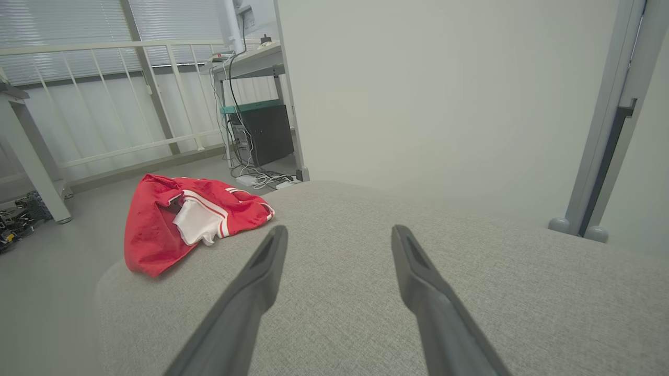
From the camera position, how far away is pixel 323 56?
888 millimetres

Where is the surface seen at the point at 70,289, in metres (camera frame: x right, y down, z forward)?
(-1.314, 0.405, 1.226)

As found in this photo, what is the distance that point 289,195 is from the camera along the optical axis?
1.844ft

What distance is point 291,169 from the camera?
214.5 centimetres

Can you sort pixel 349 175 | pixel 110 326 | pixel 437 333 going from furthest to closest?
1. pixel 349 175
2. pixel 110 326
3. pixel 437 333

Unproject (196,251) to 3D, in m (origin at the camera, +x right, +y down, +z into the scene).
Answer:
(-0.206, 0.064, 0.382)

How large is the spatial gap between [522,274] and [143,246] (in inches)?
17.63

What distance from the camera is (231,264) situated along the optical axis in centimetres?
33.5

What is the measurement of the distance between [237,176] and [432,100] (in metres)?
1.76

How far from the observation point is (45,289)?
1.23 meters

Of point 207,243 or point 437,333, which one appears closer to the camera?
point 437,333

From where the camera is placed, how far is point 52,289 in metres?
1.22

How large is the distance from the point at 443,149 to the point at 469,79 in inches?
7.25

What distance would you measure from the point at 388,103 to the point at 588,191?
54.2 centimetres

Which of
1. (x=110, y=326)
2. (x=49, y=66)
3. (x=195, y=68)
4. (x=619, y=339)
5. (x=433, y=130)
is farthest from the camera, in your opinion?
(x=195, y=68)

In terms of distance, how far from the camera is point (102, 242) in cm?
161.9

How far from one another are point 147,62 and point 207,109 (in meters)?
0.62

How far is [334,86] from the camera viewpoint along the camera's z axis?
2.984 ft

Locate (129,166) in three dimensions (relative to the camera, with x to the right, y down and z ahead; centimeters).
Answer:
(-199.6, -40.3, 247.1)

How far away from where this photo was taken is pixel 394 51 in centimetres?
71.6

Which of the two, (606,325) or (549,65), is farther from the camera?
(549,65)

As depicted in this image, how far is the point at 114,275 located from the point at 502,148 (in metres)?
0.81

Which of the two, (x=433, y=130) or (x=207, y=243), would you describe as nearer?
(x=207, y=243)
